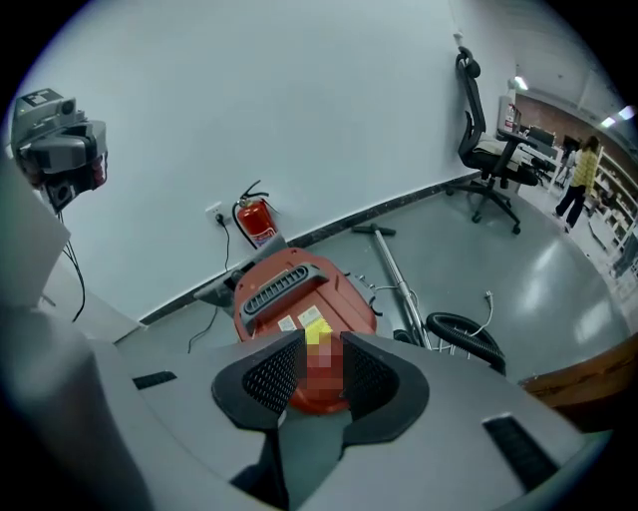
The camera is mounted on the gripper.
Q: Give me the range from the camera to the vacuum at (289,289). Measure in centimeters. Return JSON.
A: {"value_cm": 19.4}
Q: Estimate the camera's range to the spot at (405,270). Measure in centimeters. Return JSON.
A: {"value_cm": 68.2}
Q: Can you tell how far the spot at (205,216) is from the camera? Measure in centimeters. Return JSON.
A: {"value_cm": 58.3}
